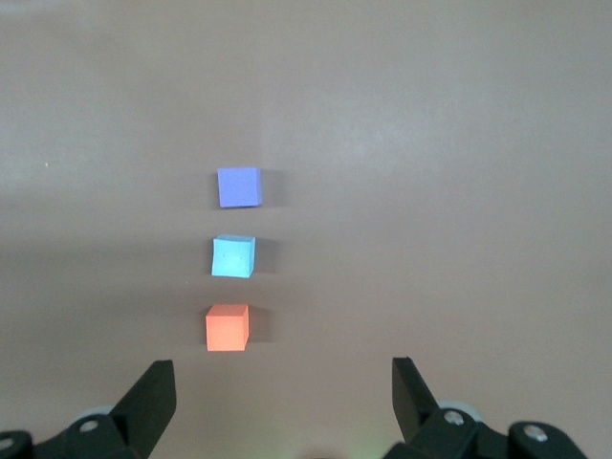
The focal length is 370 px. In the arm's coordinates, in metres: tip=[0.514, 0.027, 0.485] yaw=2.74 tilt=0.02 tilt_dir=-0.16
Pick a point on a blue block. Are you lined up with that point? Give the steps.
Blue block: pixel (232, 251)
Where the gripper would land: (304, 231)
Offset right in the image ~ -0.112 m
Offset up in the image ~ -0.023 m
Image right, in the arm's axes = (cos(yaw), sin(yaw)) = (cos(2.74), sin(2.74)) = (-0.920, 0.391)
Image up, in the arm's axes = (-sin(yaw), cos(yaw)) = (-0.391, -0.920)
Move = offset right * image right + offset up * image up = -0.112 * (-0.920, 0.391) + (-0.023) * (-0.391, -0.920) = (0.112, -0.023) m
Target = tip + move = (0.514, 0.027) + (0.112, -0.023) = (0.626, 0.004) m
Length of the move = sqrt(0.112**2 + (-0.023)**2) = 0.114 m
Lined up (within 0.02 m)? 0.114 >= 0.02, so no
